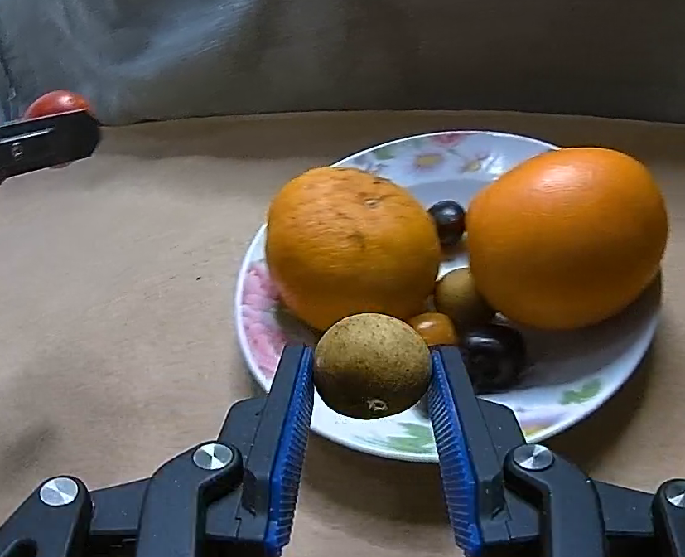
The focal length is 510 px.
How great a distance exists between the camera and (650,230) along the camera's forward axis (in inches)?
5.78

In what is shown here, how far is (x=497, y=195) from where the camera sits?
17.2cm

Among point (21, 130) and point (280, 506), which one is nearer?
point (280, 506)

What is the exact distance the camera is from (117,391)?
0.235 meters

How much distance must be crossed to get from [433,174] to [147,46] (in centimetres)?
23.5

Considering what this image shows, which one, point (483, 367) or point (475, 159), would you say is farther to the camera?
point (475, 159)

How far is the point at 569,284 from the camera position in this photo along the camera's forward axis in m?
0.154

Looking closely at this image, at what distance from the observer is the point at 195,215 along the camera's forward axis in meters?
0.319

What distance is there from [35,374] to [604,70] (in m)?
0.371

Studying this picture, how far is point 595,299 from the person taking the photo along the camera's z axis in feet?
0.506

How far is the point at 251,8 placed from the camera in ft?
0.914

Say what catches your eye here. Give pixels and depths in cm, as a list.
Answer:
- plate (595, 380): 15.6 cm
- small brown-green round fruit (373, 375): 11.4 cm
- tomato (54, 104): 17.2 cm

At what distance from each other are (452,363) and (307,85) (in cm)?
24.9

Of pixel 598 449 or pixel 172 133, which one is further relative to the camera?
pixel 172 133

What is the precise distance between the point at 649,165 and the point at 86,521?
0.951 feet

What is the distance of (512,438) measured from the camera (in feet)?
0.291

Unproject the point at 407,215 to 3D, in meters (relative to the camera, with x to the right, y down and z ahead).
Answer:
(0.025, -0.024, 0.196)

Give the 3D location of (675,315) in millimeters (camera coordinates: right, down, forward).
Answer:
(144, 19, 188)
